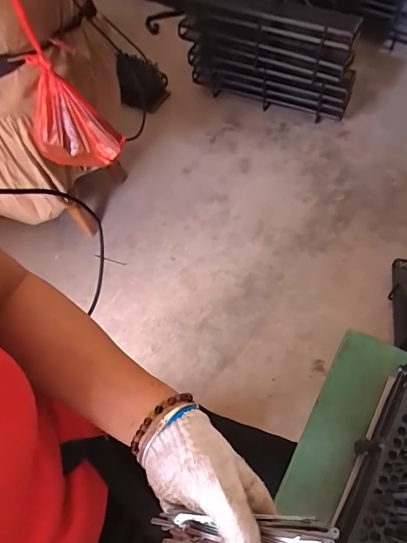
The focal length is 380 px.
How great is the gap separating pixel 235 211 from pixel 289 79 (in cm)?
53.9

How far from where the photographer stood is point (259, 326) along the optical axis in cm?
113.3

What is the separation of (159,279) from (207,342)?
0.285 metres

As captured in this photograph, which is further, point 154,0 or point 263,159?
point 154,0

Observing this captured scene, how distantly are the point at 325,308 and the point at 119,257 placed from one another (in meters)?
0.693

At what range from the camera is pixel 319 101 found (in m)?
1.557

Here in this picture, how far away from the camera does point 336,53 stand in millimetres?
1385

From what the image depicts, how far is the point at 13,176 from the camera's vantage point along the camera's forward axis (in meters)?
1.071

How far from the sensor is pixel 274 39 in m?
1.420

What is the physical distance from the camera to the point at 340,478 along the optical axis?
13.76 inches

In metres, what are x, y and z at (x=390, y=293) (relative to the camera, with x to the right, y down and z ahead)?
(0.584, 0.068, 1.136)

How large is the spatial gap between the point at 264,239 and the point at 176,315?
405mm

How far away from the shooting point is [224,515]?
22.3cm

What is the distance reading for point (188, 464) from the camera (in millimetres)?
249

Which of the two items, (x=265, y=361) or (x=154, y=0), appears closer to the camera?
(x=265, y=361)

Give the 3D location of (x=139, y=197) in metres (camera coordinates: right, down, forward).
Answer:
(-0.209, -0.238, 1.442)

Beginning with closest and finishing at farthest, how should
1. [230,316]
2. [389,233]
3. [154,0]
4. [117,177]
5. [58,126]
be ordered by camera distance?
[58,126] → [230,316] → [389,233] → [117,177] → [154,0]

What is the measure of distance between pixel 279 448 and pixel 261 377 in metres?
0.552

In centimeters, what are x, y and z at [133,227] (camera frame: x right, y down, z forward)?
(-23.0, -13.3, 141.5)

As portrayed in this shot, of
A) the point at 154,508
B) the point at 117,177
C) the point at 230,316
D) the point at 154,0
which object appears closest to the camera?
the point at 154,508

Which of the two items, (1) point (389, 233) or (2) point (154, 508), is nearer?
(2) point (154, 508)

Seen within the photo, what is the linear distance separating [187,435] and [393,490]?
180 millimetres

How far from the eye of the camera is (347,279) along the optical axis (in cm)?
119.3
